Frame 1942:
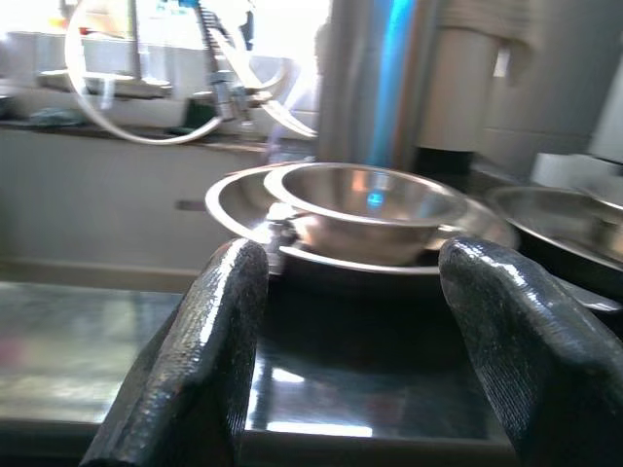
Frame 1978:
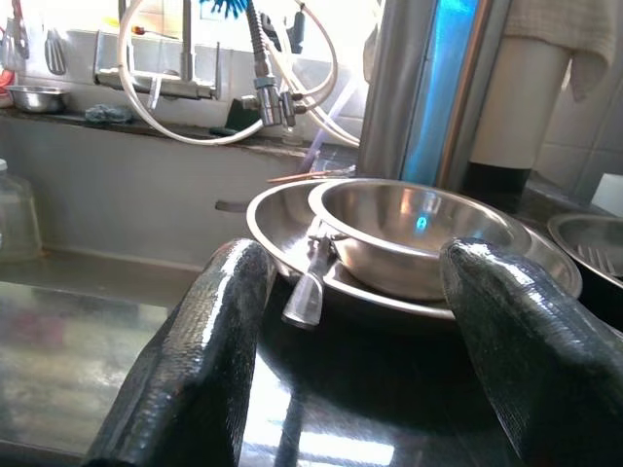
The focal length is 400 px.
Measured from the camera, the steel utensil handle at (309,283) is 0.138 m away.
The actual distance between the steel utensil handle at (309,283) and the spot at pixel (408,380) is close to 0.064 m.
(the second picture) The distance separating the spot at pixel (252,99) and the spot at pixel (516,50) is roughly 0.293 m.
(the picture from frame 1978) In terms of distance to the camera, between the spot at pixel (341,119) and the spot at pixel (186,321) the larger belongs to the spot at pixel (341,119).
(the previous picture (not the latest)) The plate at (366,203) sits 0.264 m from the camera.
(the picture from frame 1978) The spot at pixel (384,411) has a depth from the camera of 0.145 m.
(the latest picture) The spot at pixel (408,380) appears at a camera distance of 0.160 m.
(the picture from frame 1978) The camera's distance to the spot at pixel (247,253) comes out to 0.088 m.
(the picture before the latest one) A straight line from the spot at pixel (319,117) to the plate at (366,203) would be 0.173 m long.
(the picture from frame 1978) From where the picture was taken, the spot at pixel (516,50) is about 0.416 m away.
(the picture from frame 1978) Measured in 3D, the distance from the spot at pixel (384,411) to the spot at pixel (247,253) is 0.095 m.
